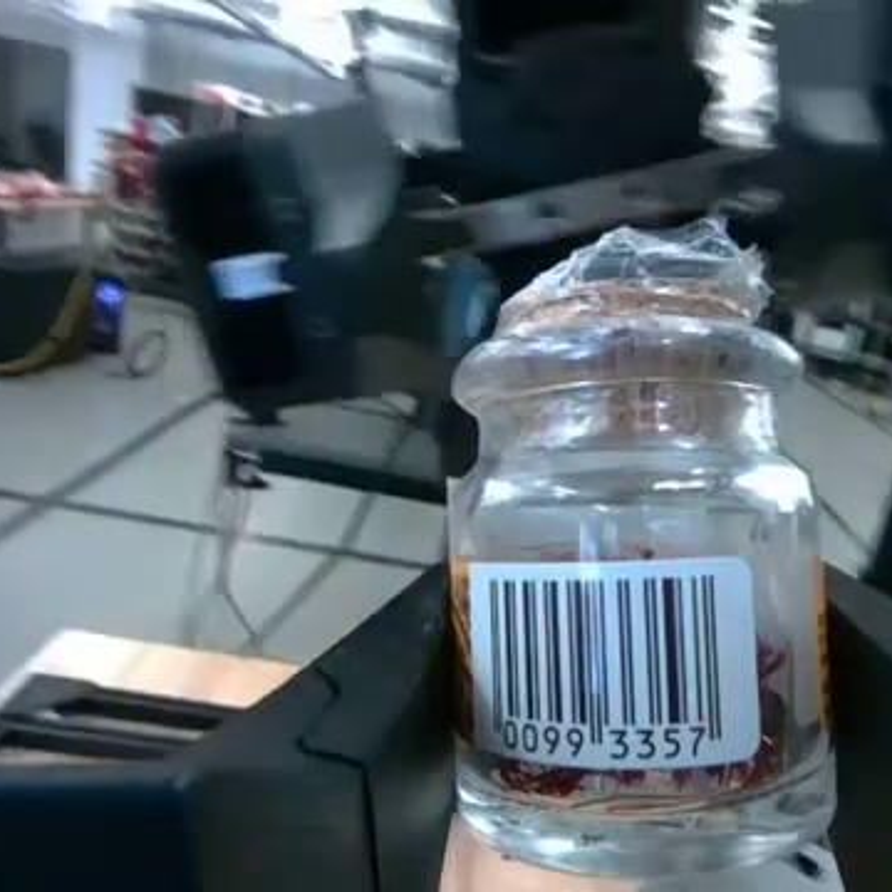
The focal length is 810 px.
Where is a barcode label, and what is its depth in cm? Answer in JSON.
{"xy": [615, 642], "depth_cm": 7.3}
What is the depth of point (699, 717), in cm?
7.3
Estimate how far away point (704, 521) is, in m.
0.07
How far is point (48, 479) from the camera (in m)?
3.19
